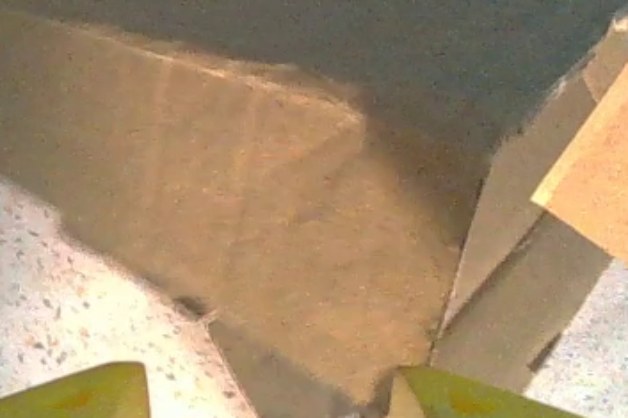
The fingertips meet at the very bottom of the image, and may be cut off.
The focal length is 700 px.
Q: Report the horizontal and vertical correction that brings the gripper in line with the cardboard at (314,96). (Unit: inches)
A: 0.3 inches right, then 1.0 inches up
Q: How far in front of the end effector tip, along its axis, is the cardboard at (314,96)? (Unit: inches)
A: 1.9 inches
